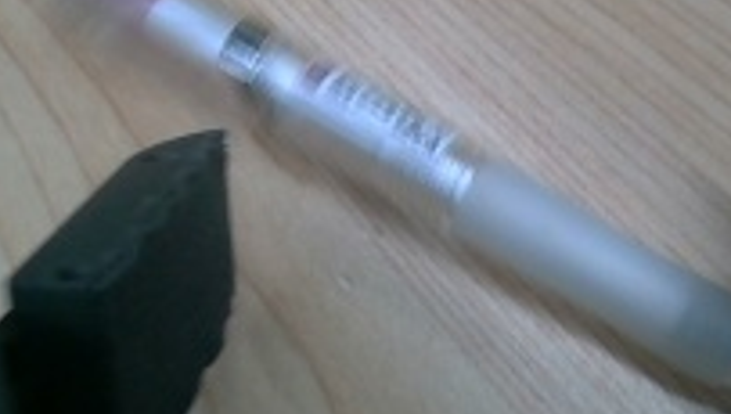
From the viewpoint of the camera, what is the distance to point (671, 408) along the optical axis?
0.318ft

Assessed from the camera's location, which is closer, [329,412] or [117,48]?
[329,412]

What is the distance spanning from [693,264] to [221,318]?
0.062m

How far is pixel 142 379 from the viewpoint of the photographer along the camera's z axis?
0.071 meters

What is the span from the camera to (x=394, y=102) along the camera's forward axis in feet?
0.393

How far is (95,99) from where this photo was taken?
0.435 feet

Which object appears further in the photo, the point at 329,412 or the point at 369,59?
the point at 369,59

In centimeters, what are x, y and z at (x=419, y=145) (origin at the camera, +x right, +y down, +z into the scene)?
(0.8, -0.9, 11.4)

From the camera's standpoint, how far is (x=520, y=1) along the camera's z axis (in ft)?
0.415

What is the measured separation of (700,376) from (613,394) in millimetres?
11

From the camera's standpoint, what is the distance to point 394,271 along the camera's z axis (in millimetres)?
111

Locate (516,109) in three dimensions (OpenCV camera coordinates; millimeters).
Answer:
(23, -15, 118)

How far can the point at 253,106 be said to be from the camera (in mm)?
126

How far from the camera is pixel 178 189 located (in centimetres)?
7.9

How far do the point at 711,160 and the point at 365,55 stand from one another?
5.6cm

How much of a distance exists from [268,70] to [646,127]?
5.9cm

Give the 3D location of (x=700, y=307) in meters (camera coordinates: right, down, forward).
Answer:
(0.042, 0.013, 0.095)

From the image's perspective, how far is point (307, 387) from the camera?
0.349 ft
